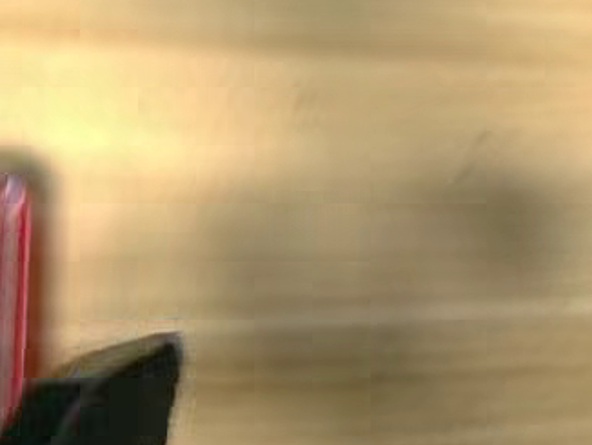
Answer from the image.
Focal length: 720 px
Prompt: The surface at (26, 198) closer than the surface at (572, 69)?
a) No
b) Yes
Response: b

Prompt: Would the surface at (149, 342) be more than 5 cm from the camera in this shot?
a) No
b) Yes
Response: b

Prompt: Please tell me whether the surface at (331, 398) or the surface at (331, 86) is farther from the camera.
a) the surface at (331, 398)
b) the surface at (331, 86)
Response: b

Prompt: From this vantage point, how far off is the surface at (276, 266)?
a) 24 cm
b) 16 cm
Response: b

